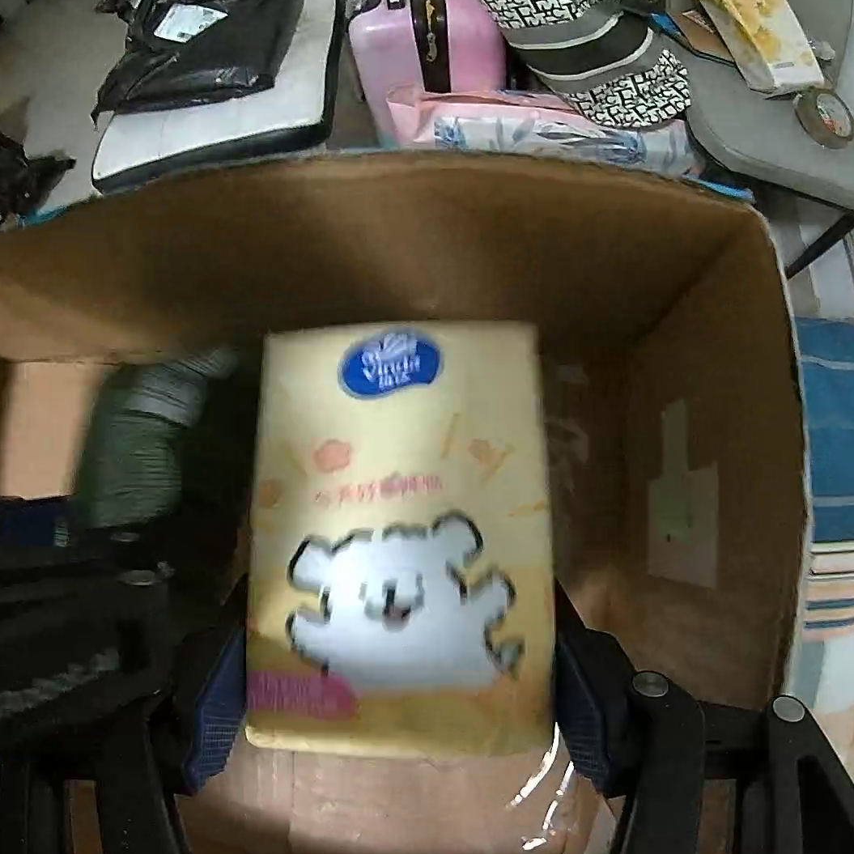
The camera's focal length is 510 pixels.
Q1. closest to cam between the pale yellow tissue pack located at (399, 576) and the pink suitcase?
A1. the pale yellow tissue pack

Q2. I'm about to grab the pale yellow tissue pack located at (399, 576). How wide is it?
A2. around 0.055m

